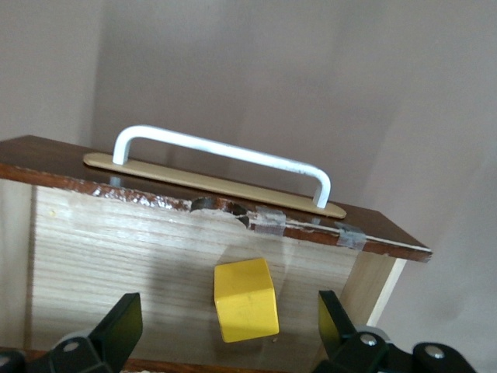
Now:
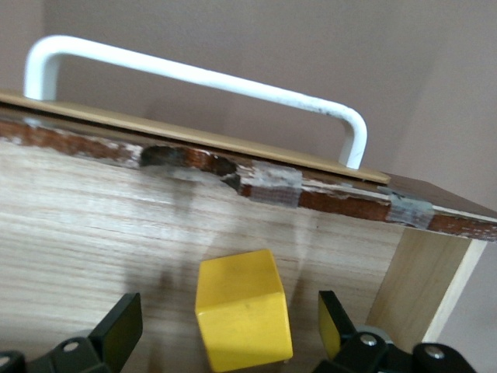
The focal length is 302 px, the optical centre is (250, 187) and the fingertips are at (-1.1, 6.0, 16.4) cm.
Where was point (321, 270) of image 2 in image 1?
[301, 273]
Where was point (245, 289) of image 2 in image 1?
[247, 285]
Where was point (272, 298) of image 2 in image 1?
[265, 292]
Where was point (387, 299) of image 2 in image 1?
[348, 295]
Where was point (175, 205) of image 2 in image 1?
[199, 226]
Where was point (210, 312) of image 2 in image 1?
[224, 301]
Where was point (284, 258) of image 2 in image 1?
[274, 264]
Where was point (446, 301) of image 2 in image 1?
[383, 296]
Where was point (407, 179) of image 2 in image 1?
[363, 210]
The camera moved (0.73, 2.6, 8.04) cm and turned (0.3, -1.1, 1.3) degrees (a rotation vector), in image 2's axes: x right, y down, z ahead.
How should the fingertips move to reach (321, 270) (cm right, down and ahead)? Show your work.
Match in image 1: (301, 273)
Lens distortion: small
Without the rotation = (301, 273) rotated by (-0.3, 1.1, -1.3) degrees = (309, 274)
Parallax in x = 309 - 321 = -12 px
Pixels from centre = 309 - 250 = 59 px
Depth = (focal length * move right - pixels from centre * move ahead) / parallax = (302 * 0.73 - 59 * 8.04) / (-12) = (220.46 - 474.36) / (-12) = -253.9 / (-12) = 21.2 cm
Right of the camera = (x - centre x) * depth / focal length = (321 - 250) * 21.2 / 302 = 5.0 cm
Down from the camera = (y - centre y) * depth / focal length = (270 - 187) * 21.2 / 302 = 5.8 cm
Offset = (right, down, depth) - fingertips = (5.0, 5.8, 21.2) - (-1.1, 6.0, 16.4) = (6.1, -0.2, 4.8) cm
Between the fingers? no
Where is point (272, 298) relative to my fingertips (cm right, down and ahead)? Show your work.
Match in image 1: (265, 292)
Lens distortion: small
Without the rotation = (265, 292) rotated by (-0.3, 1.1, -1.3) degrees = (273, 293)
Parallax in y = 293 - 298 = -5 px, too small to triangulate
Estimated depth ≈ 15.9 cm
Right of the camera = (x - centre x) * depth / focal length = (272 - 250) * 15.9 / 302 = 1.2 cm
Down from the camera = (y - centre y) * depth / focal length = (298 - 187) * 15.9 / 302 = 5.8 cm
Offset = (right, down, depth) - fingertips = (1.2, 5.8, 15.9) - (-1.1, 6.0, 16.4) = (2.3, -0.2, -0.5) cm
Between the fingers? maybe
